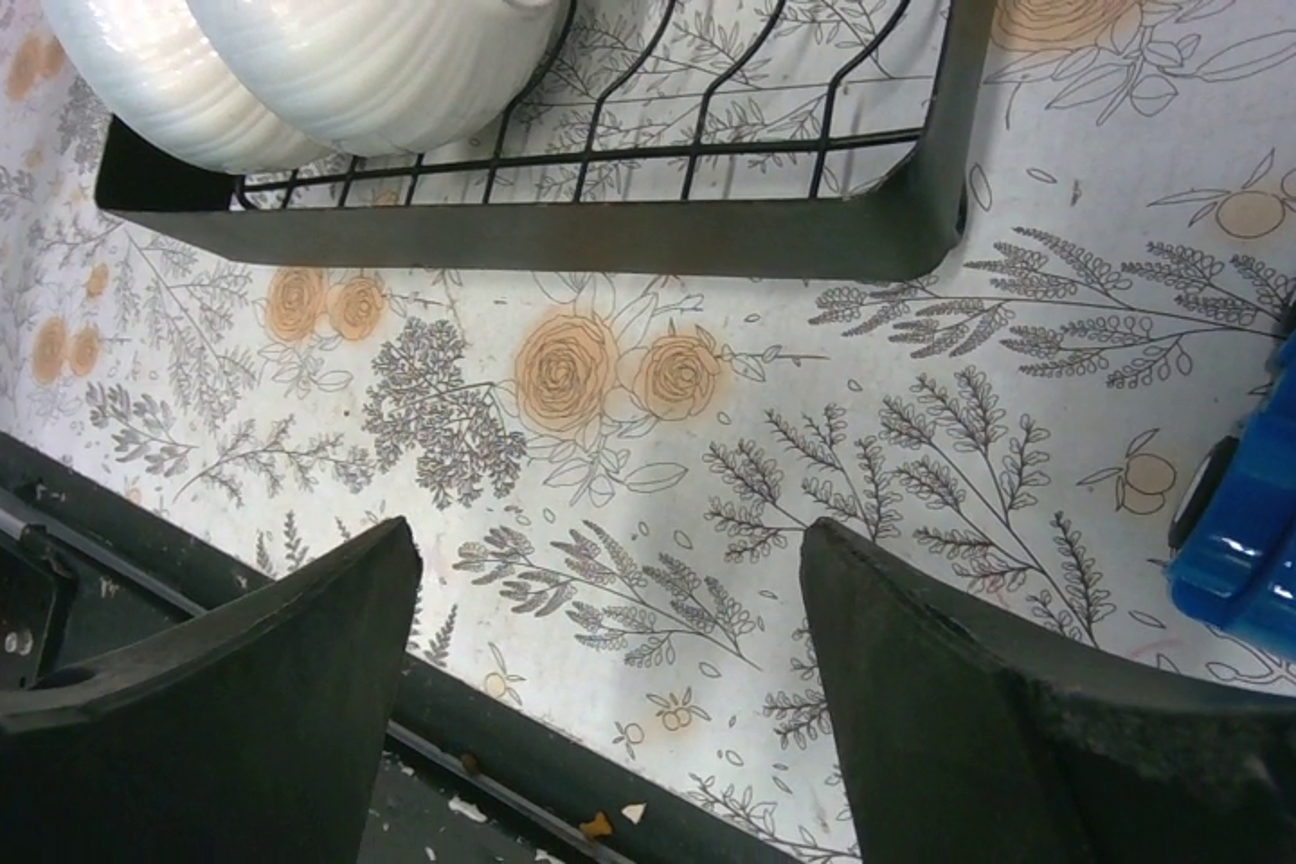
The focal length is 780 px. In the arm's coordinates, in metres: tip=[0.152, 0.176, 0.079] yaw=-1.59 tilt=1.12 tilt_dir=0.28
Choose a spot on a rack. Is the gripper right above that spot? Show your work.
Rack: pixel (875, 233)
Spot straight below the gripper: (754, 545)
Gap right in the picture ≈ 0.048 m
Gap up in the picture ≈ 0.062 m
Picture right, in the arm's axes = (cos(yaw), sin(yaw)) = (cos(-1.59), sin(-1.59)) = (-0.019, -1.000)
Picture up, in the arm's axes = (-sin(yaw), cos(yaw)) = (1.000, -0.019)
Move = gap right * picture right + gap up * picture up = 0.048 * (-0.019, -1.000) + 0.062 * (1.000, -0.019) = (0.061, -0.049) m
Goal = tip + move = (0.152, 0.176) + (0.061, -0.049) = (0.213, 0.127) m
Distance to move = sqrt(0.061^2 + (-0.049)^2) = 0.078 m
Lined up (within 0.02 m)? 0.078 >= 0.02, so no
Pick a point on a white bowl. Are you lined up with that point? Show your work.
White bowl: pixel (144, 58)
Spot straight below the gripper: (754, 545)
Gap right in the picture ≈ -0.140 m
Gap up in the picture ≈ 0.138 m
Picture right, in the arm's axes = (cos(yaw), sin(yaw)) = (cos(-1.59), sin(-1.59)) = (-0.019, -1.000)
Picture up, in the arm's axes = (-sin(yaw), cos(yaw)) = (1.000, -0.019)
Move = gap right * picture right + gap up * picture up = -0.140 * (-0.019, -1.000) + 0.138 * (1.000, -0.019) = (0.141, 0.137) m
Goal = tip + move = (0.152, 0.176) + (0.141, 0.137) = (0.293, 0.313) m
Distance to move = sqrt(0.141^2 + 0.137^2) = 0.197 m
Lined up (within 0.02 m)? 0.197 >= 0.02, so no
